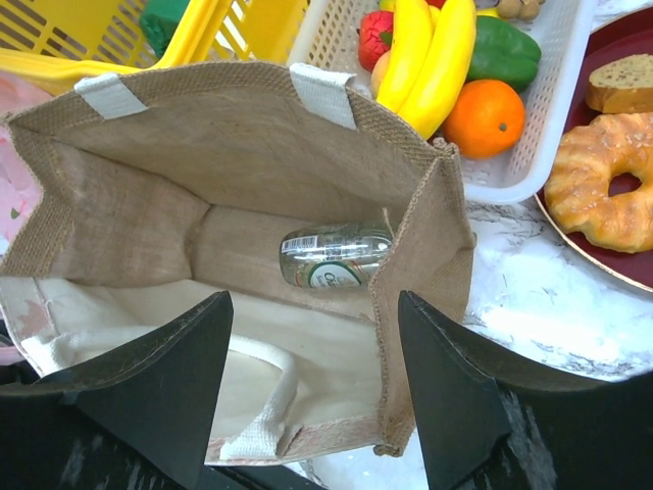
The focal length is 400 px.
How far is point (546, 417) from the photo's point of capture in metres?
0.048

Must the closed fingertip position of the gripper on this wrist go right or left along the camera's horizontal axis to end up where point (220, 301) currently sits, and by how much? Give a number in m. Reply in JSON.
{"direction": "left", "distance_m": 0.030}

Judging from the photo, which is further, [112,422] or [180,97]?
[180,97]

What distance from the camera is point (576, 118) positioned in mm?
400

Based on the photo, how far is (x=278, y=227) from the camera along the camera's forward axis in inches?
19.18

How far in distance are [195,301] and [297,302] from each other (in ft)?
0.378

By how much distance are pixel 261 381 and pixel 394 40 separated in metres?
0.323

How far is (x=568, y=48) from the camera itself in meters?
0.334

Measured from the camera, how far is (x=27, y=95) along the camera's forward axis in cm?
44.2

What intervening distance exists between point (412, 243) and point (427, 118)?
0.177m

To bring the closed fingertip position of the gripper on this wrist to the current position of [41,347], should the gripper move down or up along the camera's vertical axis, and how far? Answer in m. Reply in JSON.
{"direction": "down", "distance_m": 0.046}

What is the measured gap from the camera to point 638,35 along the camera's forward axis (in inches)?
16.29

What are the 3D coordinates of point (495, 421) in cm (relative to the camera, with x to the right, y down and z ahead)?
(2.6, 2.8, 6.3)

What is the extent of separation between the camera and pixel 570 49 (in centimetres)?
33.2

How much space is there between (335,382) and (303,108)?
203 millimetres

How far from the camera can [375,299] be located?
17.9 centimetres

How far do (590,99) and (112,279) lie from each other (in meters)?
0.492

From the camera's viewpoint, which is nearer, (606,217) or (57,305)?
(57,305)

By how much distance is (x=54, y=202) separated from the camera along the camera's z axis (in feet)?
0.990

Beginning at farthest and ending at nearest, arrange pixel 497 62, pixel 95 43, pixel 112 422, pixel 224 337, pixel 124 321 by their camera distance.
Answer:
1. pixel 95 43
2. pixel 497 62
3. pixel 124 321
4. pixel 224 337
5. pixel 112 422

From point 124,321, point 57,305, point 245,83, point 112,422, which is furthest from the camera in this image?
point 124,321

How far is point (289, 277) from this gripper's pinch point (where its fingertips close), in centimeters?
27.2

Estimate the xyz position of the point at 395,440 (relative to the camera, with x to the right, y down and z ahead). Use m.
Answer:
(0.028, 0.083, 0.170)

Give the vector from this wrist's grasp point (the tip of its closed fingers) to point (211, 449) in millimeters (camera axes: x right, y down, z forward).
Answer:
(-56, 88, 62)

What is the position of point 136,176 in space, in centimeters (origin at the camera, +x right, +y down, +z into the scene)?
(-18.9, -7.0, 39.1)

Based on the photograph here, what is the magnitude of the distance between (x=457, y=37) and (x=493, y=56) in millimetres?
77

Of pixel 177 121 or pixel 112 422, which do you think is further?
pixel 177 121
